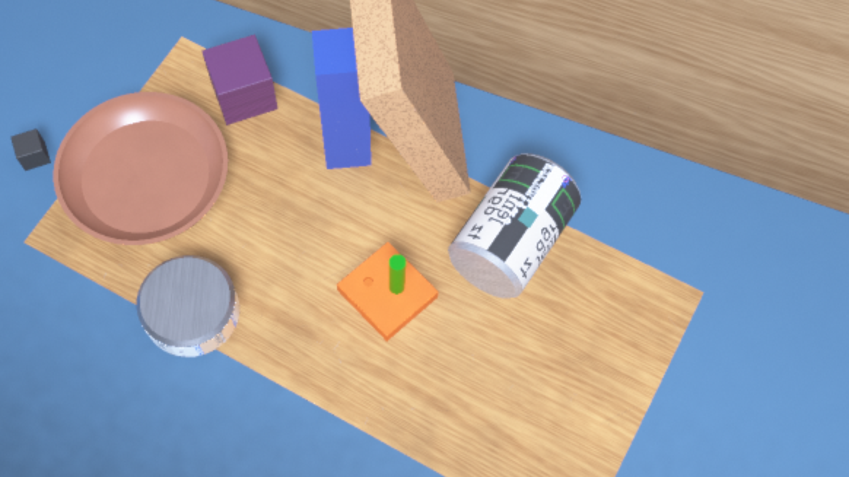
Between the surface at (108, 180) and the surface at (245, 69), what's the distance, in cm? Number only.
16.5
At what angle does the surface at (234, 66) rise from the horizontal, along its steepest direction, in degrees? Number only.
0
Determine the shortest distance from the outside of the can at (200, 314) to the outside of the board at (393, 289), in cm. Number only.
8.8
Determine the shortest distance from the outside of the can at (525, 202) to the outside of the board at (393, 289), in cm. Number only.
2.5
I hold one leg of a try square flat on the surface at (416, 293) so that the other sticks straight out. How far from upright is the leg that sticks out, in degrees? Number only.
0
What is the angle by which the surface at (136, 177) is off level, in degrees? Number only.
0
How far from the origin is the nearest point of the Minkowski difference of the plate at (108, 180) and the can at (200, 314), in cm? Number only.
2.4
